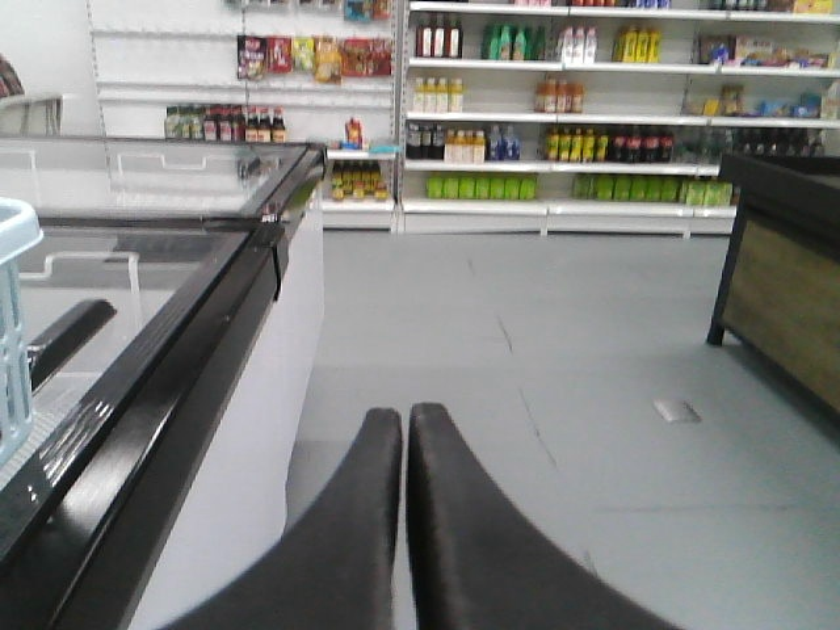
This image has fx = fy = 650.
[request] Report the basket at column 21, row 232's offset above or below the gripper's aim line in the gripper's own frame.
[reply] The gripper should go 3.3 centimeters down.
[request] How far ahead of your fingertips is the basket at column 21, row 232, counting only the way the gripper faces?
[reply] Close to 24.6 centimeters.
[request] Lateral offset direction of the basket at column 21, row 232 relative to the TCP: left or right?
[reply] Hmm, left.
